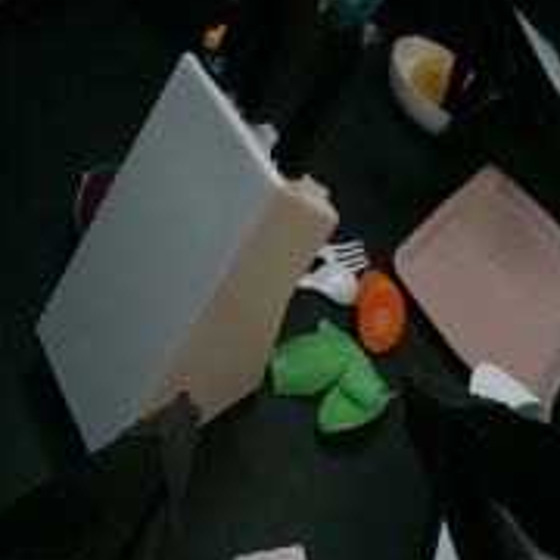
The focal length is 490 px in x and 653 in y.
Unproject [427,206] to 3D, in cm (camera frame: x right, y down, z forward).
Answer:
(15.7, -5.8, 51.9)

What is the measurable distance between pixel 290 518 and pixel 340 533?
0.035m

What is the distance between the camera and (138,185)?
10.28 inches

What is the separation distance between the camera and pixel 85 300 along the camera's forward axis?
0.905ft

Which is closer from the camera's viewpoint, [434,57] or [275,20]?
[275,20]

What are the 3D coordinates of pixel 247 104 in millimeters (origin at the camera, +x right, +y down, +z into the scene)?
(-15, -62, 235)

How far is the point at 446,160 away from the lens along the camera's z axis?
1.869 ft

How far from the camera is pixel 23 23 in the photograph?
0.479m

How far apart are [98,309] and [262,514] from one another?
139mm

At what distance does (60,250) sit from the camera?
0.367m

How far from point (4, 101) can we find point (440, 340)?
0.405m

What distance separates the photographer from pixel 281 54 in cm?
22.1

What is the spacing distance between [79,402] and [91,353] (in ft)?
0.075

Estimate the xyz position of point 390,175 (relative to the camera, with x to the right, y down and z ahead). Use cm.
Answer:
(11.8, -8.3, 52.8)

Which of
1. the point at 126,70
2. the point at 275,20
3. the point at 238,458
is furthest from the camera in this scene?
the point at 126,70

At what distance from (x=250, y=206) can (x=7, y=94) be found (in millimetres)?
314

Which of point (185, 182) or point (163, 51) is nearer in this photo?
point (185, 182)

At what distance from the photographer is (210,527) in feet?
0.954

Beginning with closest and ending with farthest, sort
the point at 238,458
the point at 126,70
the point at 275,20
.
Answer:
the point at 275,20 → the point at 238,458 → the point at 126,70

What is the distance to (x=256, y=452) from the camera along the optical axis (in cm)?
32.5

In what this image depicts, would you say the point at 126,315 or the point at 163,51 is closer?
the point at 126,315

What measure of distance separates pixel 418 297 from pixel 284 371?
15.6 centimetres

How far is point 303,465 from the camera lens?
0.332 m
